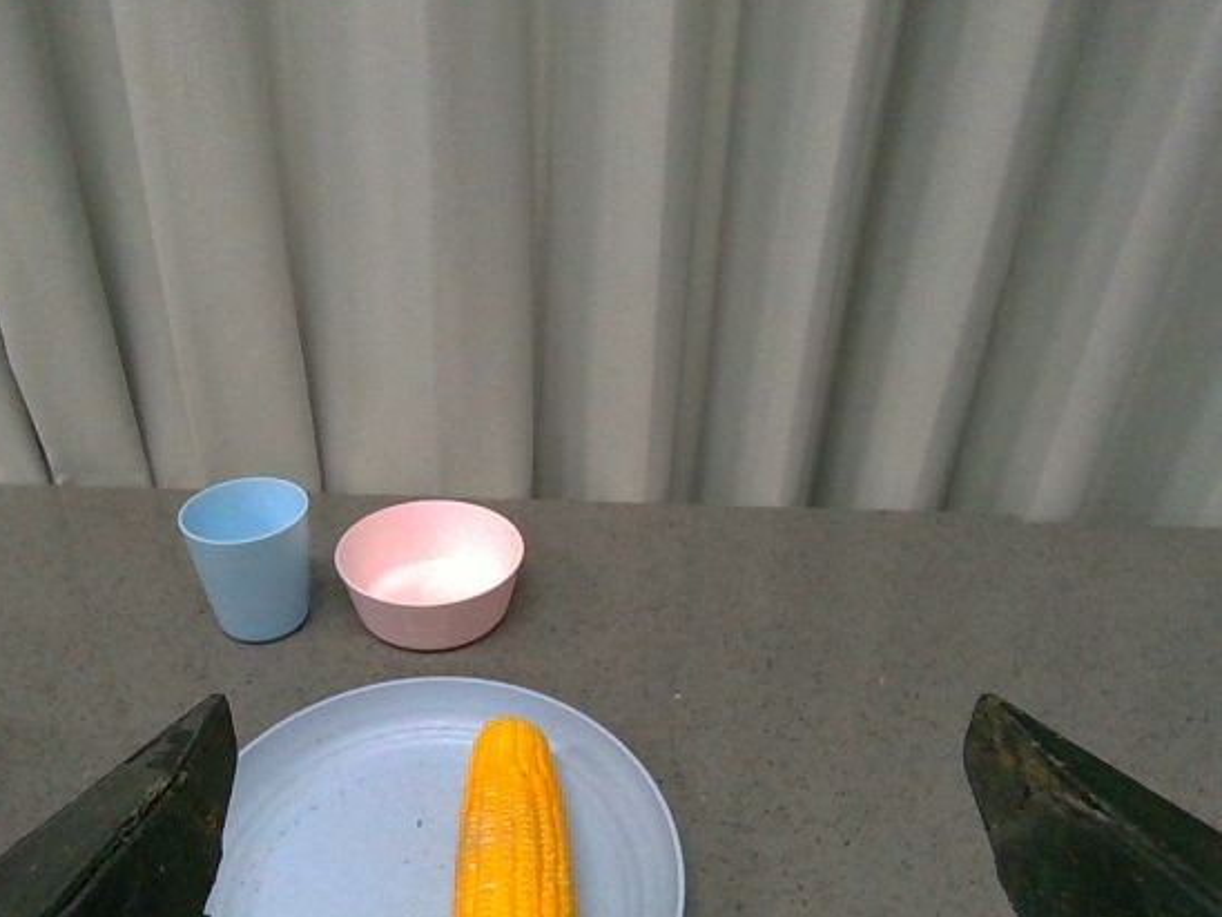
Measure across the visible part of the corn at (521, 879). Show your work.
Actual size ≈ 4.7 cm
Edge pixels: (456, 879), (571, 879)
Size in pixels = 571 - 456 = 115 px
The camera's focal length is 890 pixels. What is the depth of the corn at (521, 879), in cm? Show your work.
Distance = focal length × actual size / size in pixels = 890 × 4.7 / 115 = 36.4 cm
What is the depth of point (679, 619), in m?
0.575
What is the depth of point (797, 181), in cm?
59.1
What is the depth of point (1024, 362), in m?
0.661
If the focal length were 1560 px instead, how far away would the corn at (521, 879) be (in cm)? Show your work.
Distance = focal length × actual size / size in pixels = 1560 × 4.7 / 115 = 63.8 cm
